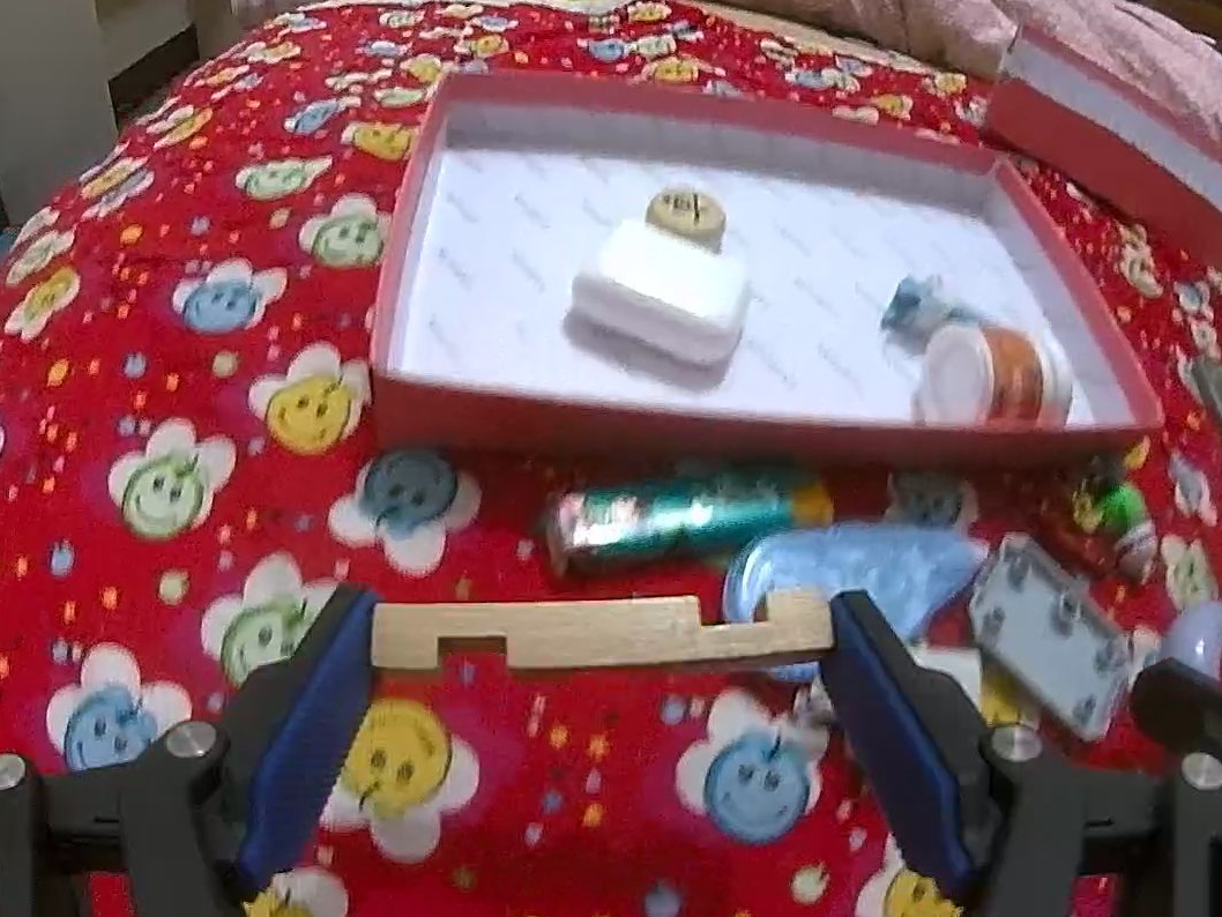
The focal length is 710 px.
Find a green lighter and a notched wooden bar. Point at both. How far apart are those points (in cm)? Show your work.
Green lighter: at (686, 520), depth ≈ 18.6 cm
Notched wooden bar: at (594, 633), depth ≈ 11.0 cm
Gap in the image plane ≈ 2.5 cm
Depth gap = 18.6 - 11.0 = 7.6 cm
Distance = sqrt(gap in the image plane^2 + depth gap^2) = sqrt(2.5^2 + 7.6^2) = 8.0 cm
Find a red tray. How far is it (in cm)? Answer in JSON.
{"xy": [744, 419], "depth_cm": 18.2}
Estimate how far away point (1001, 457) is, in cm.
21.0
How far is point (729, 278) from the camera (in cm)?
23.1
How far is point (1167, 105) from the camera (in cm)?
59.3
